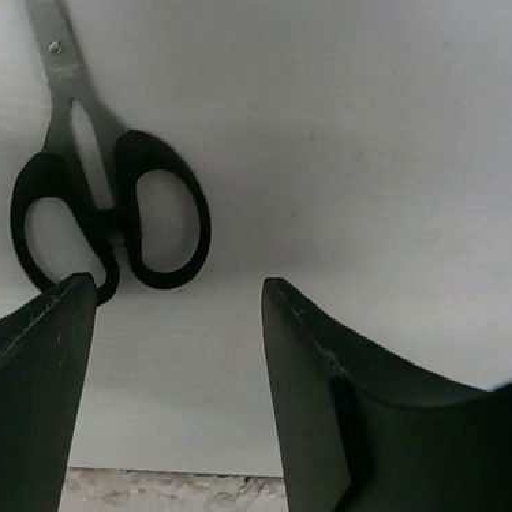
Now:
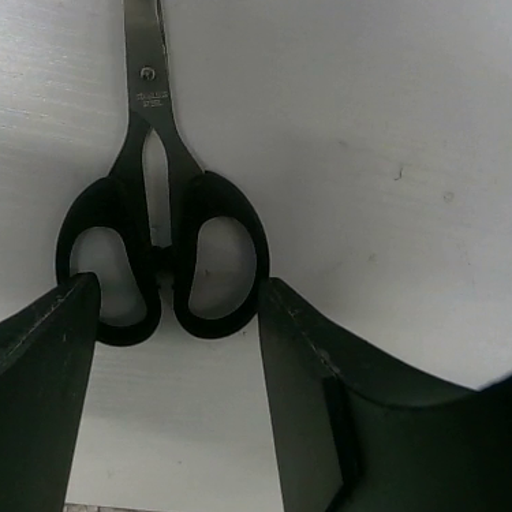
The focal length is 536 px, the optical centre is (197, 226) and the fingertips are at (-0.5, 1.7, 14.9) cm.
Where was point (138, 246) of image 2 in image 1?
[86, 213]
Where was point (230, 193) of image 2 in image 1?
[158, 148]
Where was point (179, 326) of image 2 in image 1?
[134, 282]
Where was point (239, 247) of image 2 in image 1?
[177, 198]
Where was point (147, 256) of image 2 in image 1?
[95, 220]
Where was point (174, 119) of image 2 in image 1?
[91, 88]
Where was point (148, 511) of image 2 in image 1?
[105, 469]
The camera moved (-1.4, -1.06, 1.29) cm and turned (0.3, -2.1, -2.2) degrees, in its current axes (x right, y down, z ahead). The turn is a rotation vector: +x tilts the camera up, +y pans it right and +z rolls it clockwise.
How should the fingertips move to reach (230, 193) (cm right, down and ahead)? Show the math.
Same point in image 1: (158, 148)
Lens distortion: small
Without the rotation = (158, 148) rotated by (-0.3, 2.1, 2.2) degrees = (181, 150)
Shift in x = 181 - 230 = -49 px
Pixels from centre = 181 - 197 = -16 px
Depth = (focal length * move right - pixels from centre * move ahead) / shift = (536 * (-1.4) - (-16) * 1.29) / (-49) = (-750.4 - (-20.64)) / (-49) = -729.76 / (-49) = 14.9 cm
Right of the camera = (x - centre x) * depth / focal length = (230 - 197) * 14.9 / 536 = 0.9 cm
Down from the camera = (y - centre y) * depth / focal length = (193 - 226) * 14.9 / 536 = -0.9 cm
From the fingertips = (right, down, depth) - fingertips = (0.9, -0.9, 14.9) - (-0.5, 1.7, 14.9) = (1.4, -2.6, 0.0) cm
Between the fingers? no
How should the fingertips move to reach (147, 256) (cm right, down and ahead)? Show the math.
Same point in image 1: (95, 220)
Lens distortion: small
Without the rotation = (95, 220) rotated by (-0.3, 2.1, 2.2) degrees = (115, 219)
Shift in y = 219 - 256 = -37 px
Pixels from centre = 219 - 226 = -7 px
Depth = (focal length * move down - pixels from centre * move ahead) / shift = (536 * (-1.06) - (-7) * 1.29) / (-37) = (-568.16 - (-9.03)) / (-37) = -559.13 / (-37) = 15.1 cm
Right of the camera = (x - centre x) * depth / focal length = (147 - 197) * 15.1 / 536 = -1.4 cm
Down from the camera = (y - centre y) * depth / focal length = (256 - 226) * 15.1 / 536 = 0.8 cm
From the fingertips = (right, down, depth) - fingertips = (-1.4, 0.8, 15.1) - (-0.5, 1.7, 14.9) = (-0.9, -0.9, 0.2) cm
Between the fingers? maybe
